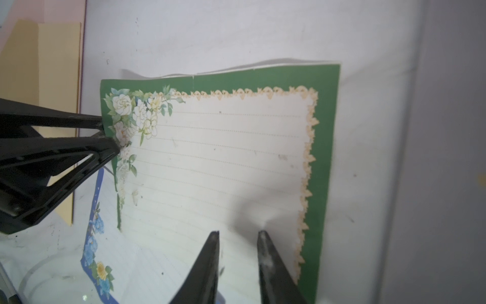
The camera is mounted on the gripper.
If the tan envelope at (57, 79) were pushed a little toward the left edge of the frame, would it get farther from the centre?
yes
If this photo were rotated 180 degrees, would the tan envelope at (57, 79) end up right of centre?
yes
